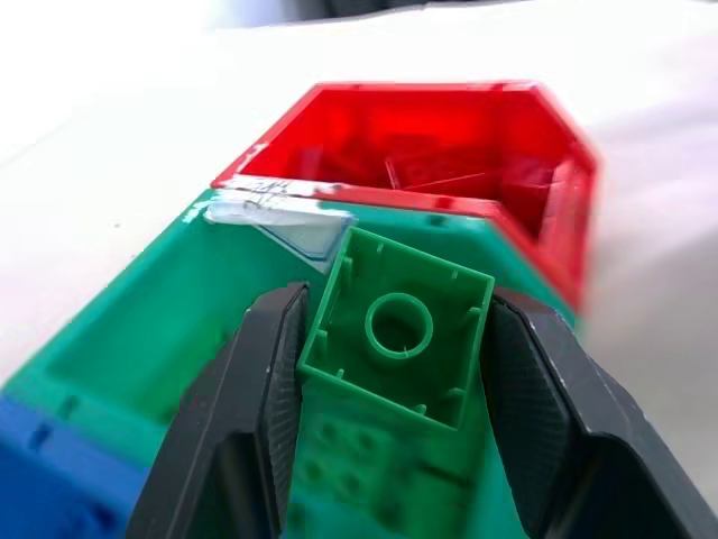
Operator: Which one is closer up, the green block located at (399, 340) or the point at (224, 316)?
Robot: The green block located at (399, 340)
